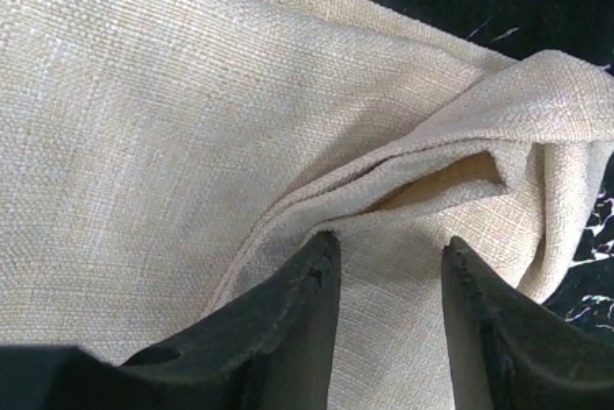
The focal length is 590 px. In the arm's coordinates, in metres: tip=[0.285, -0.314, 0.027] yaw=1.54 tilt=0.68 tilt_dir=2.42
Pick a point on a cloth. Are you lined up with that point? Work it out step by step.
Cloth: pixel (128, 106)
Where the gripper would land if lowered vertically: (385, 241)
Gap right in the picture: about -0.054 m
Gap up in the picture: about 0.041 m
Picture right, in the arm's axes = (cos(yaw), sin(yaw)) = (cos(1.54), sin(1.54)) = (0.031, 1.000)
Picture up, in the arm's axes = (-sin(yaw), cos(yaw)) = (-1.000, 0.031)
Move = gap right * picture right + gap up * picture up = -0.054 * (0.031, 1.000) + 0.041 * (-1.000, 0.031) = (-0.043, -0.053) m
New position = tip + move = (0.285, -0.314) + (-0.043, -0.053) = (0.242, -0.367) m
Distance to move = sqrt((-0.043)^2 + (-0.053)^2) = 0.068 m
Lined up (within 0.02 m)? 0.068 >= 0.02, so no
